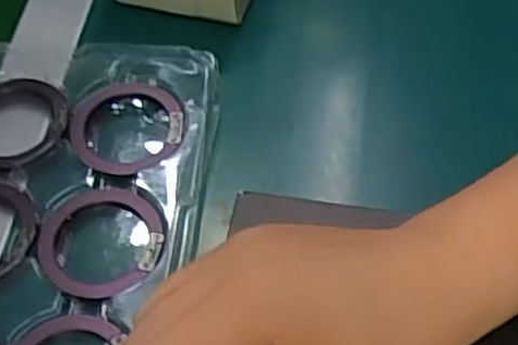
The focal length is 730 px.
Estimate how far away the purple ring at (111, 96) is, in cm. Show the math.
Opposite edges: (69, 129), (185, 129)
Real size ~ 6.0 cm
Size in the image = 185 - 69 = 116 px
Distance = focal length * real size / size in the image = 730 * 6.0 / 116 = 37.8 cm
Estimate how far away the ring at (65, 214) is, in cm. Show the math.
Opposite edges: (37, 243), (164, 243)
Real size ~ 6.1 cm
Size in the image = 164 - 37 = 127 px
Distance = focal length * real size / size in the image = 730 * 6.1 / 127 = 35.1 cm
